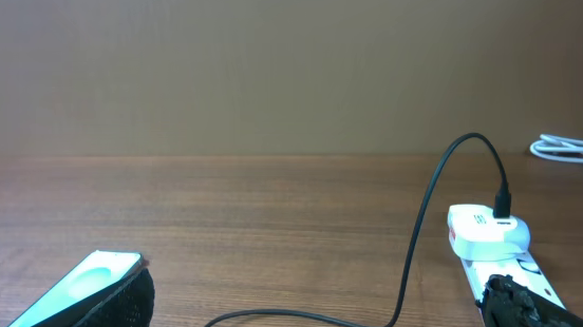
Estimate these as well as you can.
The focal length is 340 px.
(1) What forward distance along the gripper's axis separates the fingertips from the phone seen at (105, 266)?
Solution: 22.1 centimeters in the pointing direction.
(2) Should you shift left or right to be lined up with the phone seen at (105, 266)?
Solution: I'm going with left.
